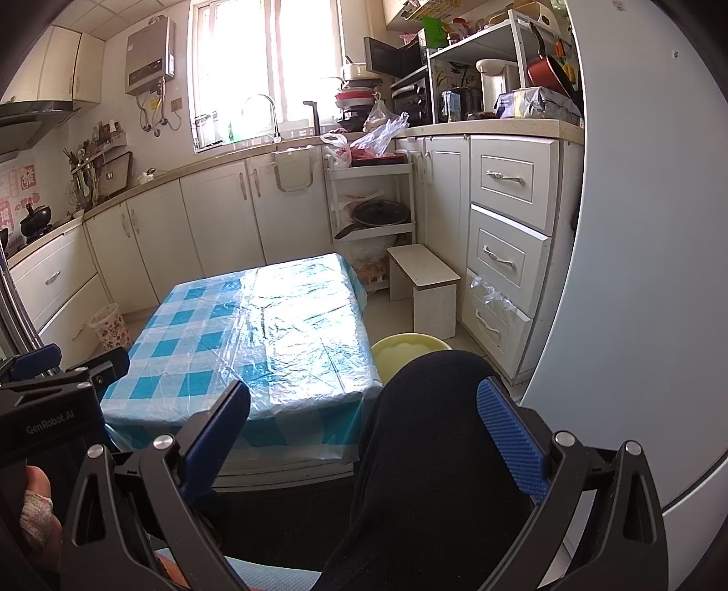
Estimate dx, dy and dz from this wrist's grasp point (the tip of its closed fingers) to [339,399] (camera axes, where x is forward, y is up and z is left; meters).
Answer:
(0.193, -0.078, 0.031)

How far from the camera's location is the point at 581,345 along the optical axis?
333mm

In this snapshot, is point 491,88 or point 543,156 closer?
point 543,156

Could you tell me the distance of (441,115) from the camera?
40.53 inches

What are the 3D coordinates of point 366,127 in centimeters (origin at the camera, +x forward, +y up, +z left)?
(123.9, 91.7, -1.2)

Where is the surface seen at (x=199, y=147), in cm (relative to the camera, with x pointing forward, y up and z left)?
(143.9, 106.3, 111.6)

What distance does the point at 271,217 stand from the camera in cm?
128.7

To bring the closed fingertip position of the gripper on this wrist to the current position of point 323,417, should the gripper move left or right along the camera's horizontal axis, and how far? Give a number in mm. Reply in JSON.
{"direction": "left", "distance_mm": 51}

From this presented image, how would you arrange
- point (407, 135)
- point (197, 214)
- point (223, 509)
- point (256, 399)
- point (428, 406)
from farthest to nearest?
point (197, 214), point (407, 135), point (223, 509), point (256, 399), point (428, 406)

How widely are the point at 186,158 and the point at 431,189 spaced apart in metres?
1.597

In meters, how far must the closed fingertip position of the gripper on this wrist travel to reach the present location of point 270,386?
0.270

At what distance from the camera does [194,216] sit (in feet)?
3.887

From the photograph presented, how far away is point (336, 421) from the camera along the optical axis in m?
0.320

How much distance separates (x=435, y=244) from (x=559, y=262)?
614 millimetres

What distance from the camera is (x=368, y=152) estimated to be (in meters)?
1.065

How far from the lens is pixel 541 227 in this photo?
1.690 ft

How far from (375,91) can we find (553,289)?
4.689 ft

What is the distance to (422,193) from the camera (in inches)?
43.19

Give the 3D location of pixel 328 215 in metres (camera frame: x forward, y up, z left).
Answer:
(1.351, 0.449, 0.182)

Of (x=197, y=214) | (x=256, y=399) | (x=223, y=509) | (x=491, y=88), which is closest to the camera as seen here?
(x=256, y=399)

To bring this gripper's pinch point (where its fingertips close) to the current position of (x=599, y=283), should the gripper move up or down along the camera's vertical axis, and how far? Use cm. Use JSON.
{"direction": "up", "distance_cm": 6.6}

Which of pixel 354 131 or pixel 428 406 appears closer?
pixel 428 406

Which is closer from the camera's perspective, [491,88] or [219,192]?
[491,88]

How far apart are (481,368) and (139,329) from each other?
1.769m

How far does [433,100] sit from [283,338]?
127.7 cm

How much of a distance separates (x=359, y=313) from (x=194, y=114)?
1.900 m

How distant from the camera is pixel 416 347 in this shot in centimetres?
70.1
